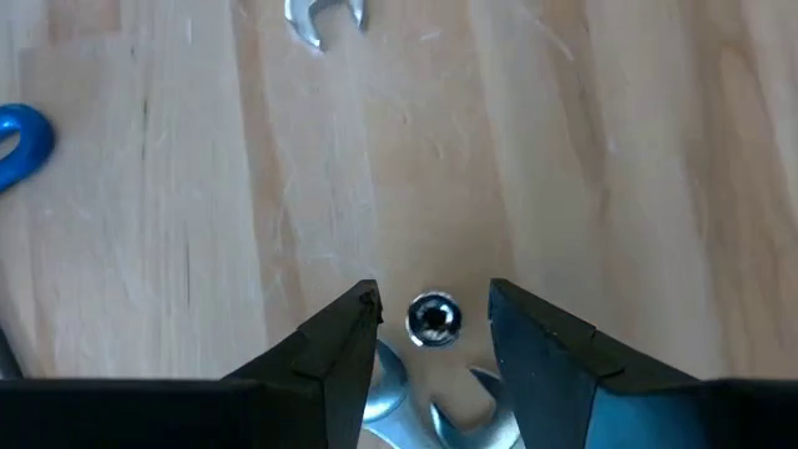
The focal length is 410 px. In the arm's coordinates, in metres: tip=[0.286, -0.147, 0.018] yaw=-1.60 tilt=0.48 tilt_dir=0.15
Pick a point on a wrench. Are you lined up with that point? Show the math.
Wrench: at (405, 405)
Where the gripper would land: (439, 294)
Offset right in the picture ≈ -0.011 m
Offset up in the picture ≈ -0.035 m
Picture right, in the arm's axes = (cos(yaw), sin(yaw)) = (cos(-1.60), sin(-1.60)) = (-0.029, -1.000)
Picture up, in the arm's axes = (-sin(yaw), cos(yaw)) = (1.000, -0.029)
Move = offset right × picture right + offset up × picture up = -0.011 × (-0.029, -1.000) + (-0.035) × (1.000, -0.029) = (-0.035, 0.012) m
Target = tip + move = (0.286, -0.147) + (-0.035, 0.012) = (0.251, -0.135) m
Length of the move = √((-0.035)² + 0.012²) = 0.037 m
Lined up (within 0.02 m)? 0.037 ≥ 0.02, so no
